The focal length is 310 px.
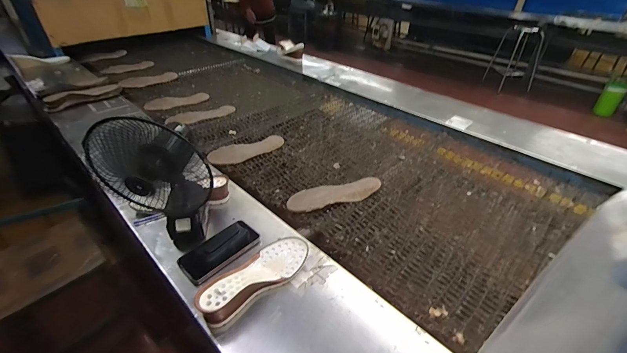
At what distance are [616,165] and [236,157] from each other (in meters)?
1.206

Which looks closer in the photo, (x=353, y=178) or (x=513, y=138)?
(x=353, y=178)

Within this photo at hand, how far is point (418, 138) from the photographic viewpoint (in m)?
1.110

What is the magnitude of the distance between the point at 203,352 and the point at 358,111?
1.209 metres

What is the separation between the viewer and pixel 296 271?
0.606 m

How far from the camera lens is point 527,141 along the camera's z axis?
42.25 inches

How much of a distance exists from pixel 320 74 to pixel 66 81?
1.197 m

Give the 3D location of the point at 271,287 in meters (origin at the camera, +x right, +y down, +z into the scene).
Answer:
(-0.079, 0.209, 0.580)

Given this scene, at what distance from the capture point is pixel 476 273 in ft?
2.182

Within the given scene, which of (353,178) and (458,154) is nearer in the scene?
(353,178)

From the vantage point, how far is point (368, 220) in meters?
0.779

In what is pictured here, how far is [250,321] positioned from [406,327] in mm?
270

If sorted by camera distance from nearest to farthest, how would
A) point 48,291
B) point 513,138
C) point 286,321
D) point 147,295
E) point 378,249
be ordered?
point 286,321, point 378,249, point 48,291, point 513,138, point 147,295

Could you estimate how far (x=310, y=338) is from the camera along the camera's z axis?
0.508 m

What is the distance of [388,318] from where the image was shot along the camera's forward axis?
543 mm

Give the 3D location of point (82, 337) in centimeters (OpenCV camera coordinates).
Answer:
(-87.2, 60.9, 116.5)

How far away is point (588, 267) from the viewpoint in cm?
24.4

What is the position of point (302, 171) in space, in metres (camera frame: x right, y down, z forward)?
(-0.035, -0.015, 0.961)

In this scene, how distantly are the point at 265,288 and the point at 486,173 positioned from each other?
29.80 inches

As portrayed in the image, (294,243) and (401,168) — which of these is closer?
(294,243)

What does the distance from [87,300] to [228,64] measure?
1342 millimetres

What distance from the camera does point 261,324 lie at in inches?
20.78

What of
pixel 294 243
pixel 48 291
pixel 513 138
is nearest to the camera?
pixel 294 243
